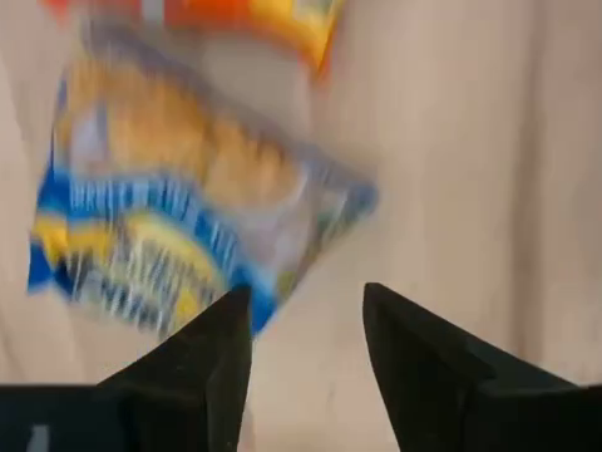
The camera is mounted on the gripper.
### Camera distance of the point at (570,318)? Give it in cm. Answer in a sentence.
From the viewpoint of this photo, the point at (570,318) is 20.4 centimetres away.

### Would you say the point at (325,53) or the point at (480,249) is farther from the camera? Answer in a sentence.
For the point at (325,53) versus the point at (480,249), the deeper object is the point at (480,249).

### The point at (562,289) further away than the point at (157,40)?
Yep

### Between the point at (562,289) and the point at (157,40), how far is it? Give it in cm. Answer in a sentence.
The point at (157,40) and the point at (562,289) are 22.0 centimetres apart.

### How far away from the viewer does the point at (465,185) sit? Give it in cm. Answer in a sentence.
In this image, the depth of the point at (465,185) is roughly 18.8 centimetres.

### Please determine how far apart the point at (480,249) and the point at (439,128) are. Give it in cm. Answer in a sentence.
The distance separating the point at (480,249) and the point at (439,128) is roughly 6.1 centimetres.

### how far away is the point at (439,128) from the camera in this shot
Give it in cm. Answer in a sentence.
The z-distance from the camera to the point at (439,128) is 18.1 centimetres.

